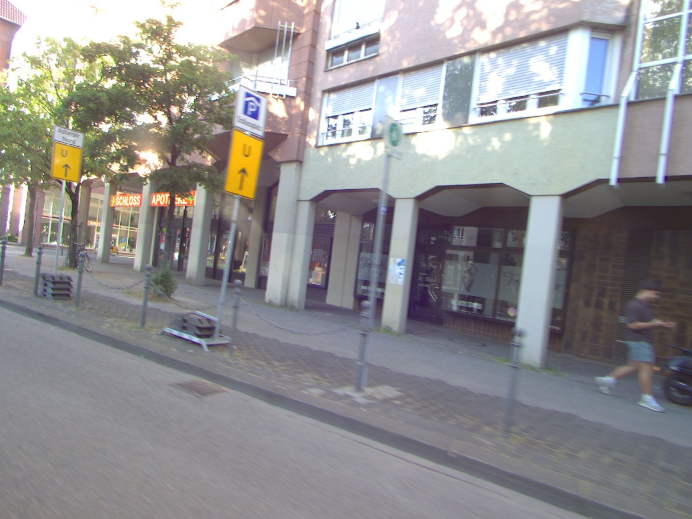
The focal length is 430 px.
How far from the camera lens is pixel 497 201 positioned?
10.6 meters

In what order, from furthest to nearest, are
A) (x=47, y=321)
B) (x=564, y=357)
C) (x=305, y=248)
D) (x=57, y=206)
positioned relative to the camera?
(x=57, y=206)
(x=305, y=248)
(x=564, y=357)
(x=47, y=321)

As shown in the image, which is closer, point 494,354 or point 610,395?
point 610,395

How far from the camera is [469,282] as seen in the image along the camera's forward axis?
37.8 ft

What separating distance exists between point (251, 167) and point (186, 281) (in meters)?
11.6

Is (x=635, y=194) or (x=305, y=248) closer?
(x=635, y=194)

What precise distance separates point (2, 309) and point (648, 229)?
1289 centimetres

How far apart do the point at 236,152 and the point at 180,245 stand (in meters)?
17.8

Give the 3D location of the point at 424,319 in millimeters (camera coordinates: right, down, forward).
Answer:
(2399, 1791, 13232)

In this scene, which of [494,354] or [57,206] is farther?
[57,206]

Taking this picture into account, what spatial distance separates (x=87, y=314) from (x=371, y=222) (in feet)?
28.5

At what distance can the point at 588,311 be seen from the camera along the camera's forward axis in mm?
9662

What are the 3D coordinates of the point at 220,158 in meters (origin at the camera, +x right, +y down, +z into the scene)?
(-4.48, -3.45, 15.17)

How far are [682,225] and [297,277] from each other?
9018 millimetres

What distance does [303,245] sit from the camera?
12.4 metres

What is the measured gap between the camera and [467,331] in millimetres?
11775

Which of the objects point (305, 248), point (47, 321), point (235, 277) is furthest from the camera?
point (235, 277)

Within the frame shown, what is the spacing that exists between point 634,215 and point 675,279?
147 centimetres

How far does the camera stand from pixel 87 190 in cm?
2595

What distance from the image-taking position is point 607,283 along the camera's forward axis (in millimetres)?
9477

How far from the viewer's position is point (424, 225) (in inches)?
532

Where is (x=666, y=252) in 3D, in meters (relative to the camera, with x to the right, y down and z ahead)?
(6.49, -0.13, 8.86)

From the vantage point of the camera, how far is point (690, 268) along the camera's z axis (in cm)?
858
